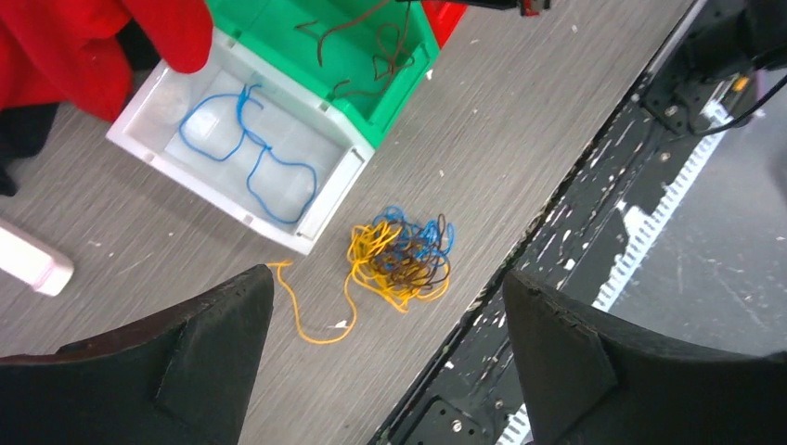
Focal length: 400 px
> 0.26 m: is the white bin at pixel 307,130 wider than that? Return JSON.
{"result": false}
